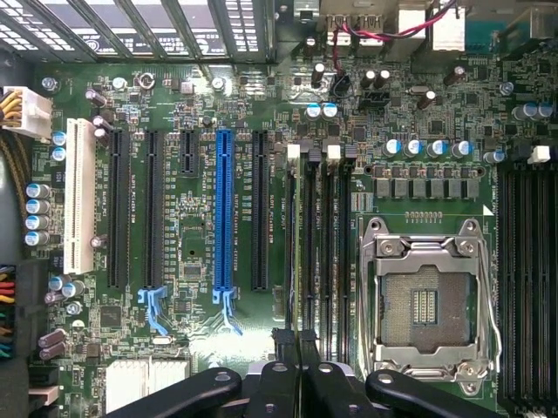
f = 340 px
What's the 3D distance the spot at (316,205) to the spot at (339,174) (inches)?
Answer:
Estimated: 0.9 in.
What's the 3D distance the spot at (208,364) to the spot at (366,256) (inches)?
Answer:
Estimated: 4.4 in.
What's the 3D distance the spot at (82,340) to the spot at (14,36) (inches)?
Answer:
Estimated: 6.7 in.
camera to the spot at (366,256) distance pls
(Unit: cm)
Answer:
Somewhere near 19.9 cm.
